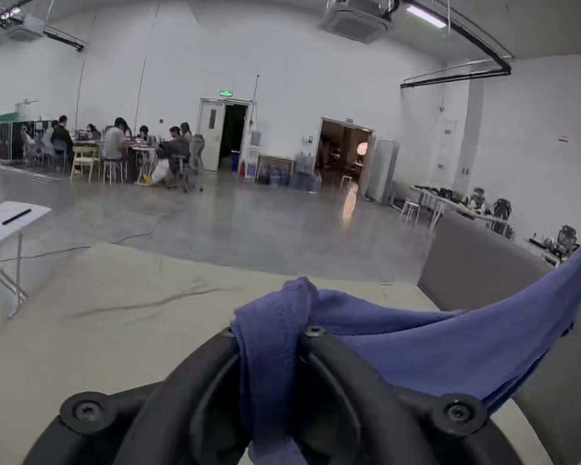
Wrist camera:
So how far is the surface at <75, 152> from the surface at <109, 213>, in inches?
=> ~91.3 inches.
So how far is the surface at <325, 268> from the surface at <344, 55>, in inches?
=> ~254.0 inches.
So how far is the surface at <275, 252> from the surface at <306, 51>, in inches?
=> ~238.2 inches.
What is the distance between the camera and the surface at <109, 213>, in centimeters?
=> ~256.2 centimeters.
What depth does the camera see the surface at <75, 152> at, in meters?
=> ~3.243 meters.
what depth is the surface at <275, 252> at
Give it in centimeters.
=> ~266.4 centimeters.
